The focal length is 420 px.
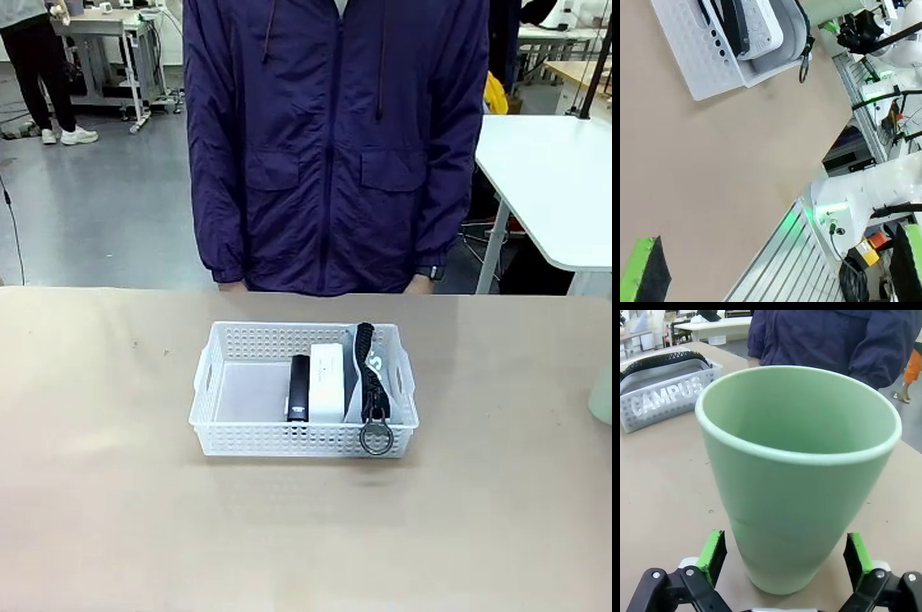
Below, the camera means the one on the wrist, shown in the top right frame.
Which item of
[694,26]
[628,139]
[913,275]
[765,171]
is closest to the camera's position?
[913,275]

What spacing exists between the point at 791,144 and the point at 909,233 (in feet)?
1.854

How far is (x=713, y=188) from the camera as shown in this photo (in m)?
0.466

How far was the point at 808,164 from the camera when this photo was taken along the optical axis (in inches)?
28.81

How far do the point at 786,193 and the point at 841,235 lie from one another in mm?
461

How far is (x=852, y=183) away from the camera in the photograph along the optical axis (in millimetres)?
1022

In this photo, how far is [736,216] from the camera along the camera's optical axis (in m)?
0.488

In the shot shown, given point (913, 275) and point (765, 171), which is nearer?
point (913, 275)

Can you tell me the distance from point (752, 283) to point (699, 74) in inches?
16.48

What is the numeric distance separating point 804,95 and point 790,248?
1.065 ft

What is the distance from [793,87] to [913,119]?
9.099ft

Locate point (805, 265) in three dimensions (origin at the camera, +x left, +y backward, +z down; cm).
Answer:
(-7.9, -91.8, 25.7)

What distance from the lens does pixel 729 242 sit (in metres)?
0.460

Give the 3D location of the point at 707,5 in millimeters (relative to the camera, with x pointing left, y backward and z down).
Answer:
(67, -421, -154)

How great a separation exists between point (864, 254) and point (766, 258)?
0.417 metres

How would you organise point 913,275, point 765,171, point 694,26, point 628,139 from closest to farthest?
point 913,275 < point 628,139 < point 694,26 < point 765,171

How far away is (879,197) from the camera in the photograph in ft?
3.243

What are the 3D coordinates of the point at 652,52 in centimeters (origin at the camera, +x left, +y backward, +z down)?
(13.1, -43.8, -10.7)

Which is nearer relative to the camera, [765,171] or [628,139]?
[628,139]

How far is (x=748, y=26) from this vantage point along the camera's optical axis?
583 mm

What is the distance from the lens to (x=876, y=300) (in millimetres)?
1231

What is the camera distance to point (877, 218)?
1.078 m
